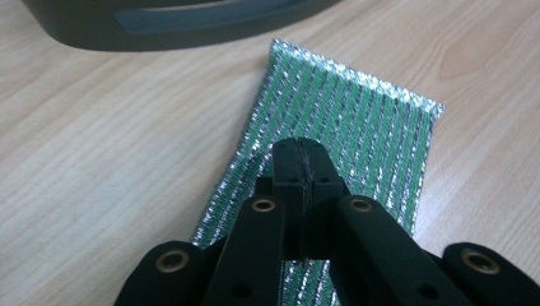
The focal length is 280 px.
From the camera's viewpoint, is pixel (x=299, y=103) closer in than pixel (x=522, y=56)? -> Yes.
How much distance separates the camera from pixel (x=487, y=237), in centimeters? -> About 13.4 centimeters.
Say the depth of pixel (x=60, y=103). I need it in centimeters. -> About 13.1 centimeters.
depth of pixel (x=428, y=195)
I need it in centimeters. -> About 13.7 centimeters.
